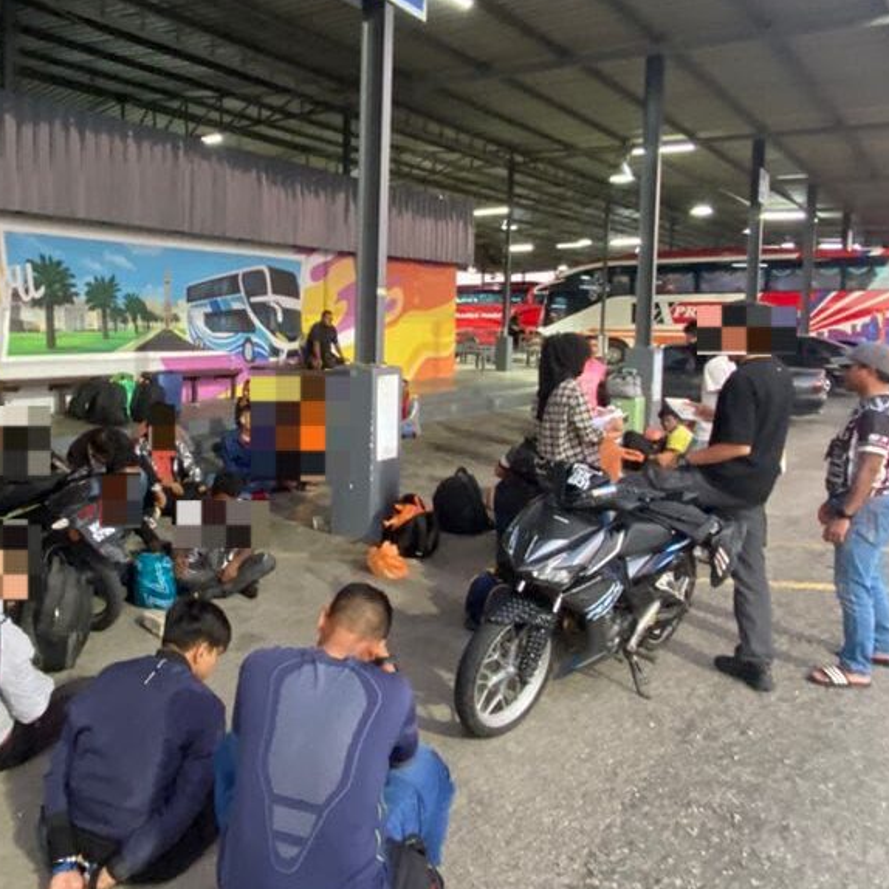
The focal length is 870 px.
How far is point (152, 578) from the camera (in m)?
5.320
